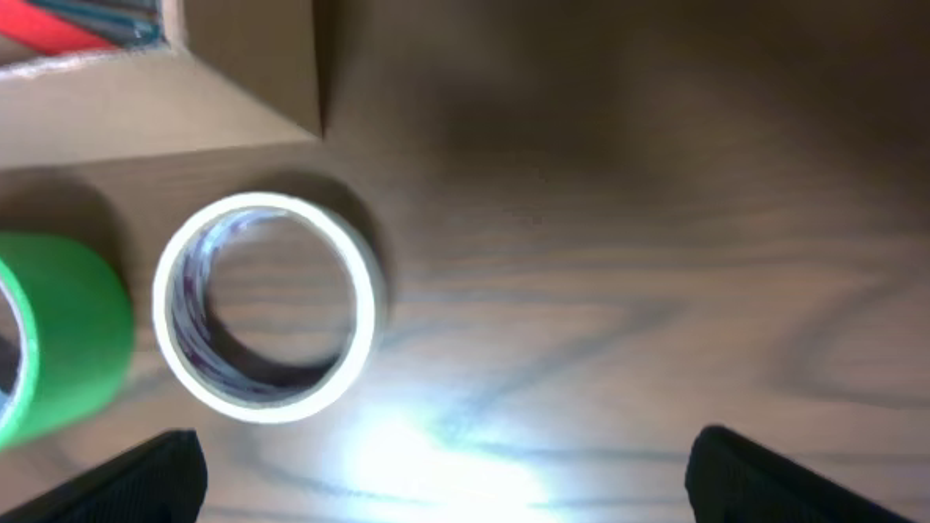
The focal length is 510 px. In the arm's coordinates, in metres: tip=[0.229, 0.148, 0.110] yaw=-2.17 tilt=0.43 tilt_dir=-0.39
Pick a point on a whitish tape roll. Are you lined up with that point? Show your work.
Whitish tape roll: at (253, 401)
Spot straight below the gripper: (471, 360)
Offset right in the image ≈ -0.087 m
Offset up in the image ≈ -0.016 m
Image right, in the arm's axes = (cos(yaw), sin(yaw)) = (cos(-2.17), sin(-2.17)) = (-0.564, -0.826)
Image up, in the arm's axes = (-sin(yaw), cos(yaw)) = (0.826, -0.564)
Move = offset right * image right + offset up * image up = -0.087 * (-0.564, -0.826) + (-0.016) * (0.826, -0.564) = (0.036, 0.081) m
Goal = tip + move = (0.229, 0.148) + (0.036, 0.081) = (0.265, 0.229) m
Distance to move = sqrt(0.036^2 + 0.081^2) = 0.089 m
Lined up (within 0.02 m)? 0.089 >= 0.02, so no
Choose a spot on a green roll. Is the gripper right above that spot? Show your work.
Green roll: at (62, 288)
Spot straight below the gripper: (471, 360)
Offset right in the image ≈ -0.157 m
Offset up in the image ≈ 0.030 m
Image right, in the arm's axes = (cos(yaw), sin(yaw)) = (cos(-2.17), sin(-2.17)) = (-0.564, -0.826)
Image up, in the arm's axes = (-sin(yaw), cos(yaw)) = (0.826, -0.564)
Move = offset right * image right + offset up * image up = -0.157 * (-0.564, -0.826) + 0.030 * (0.826, -0.564) = (0.113, 0.113) m
Goal = tip + move = (0.229, 0.148) + (0.113, 0.113) = (0.342, 0.261) m
Distance to move = sqrt(0.113^2 + 0.113^2) = 0.160 m
Lined up (within 0.02 m)? 0.160 >= 0.02, so no
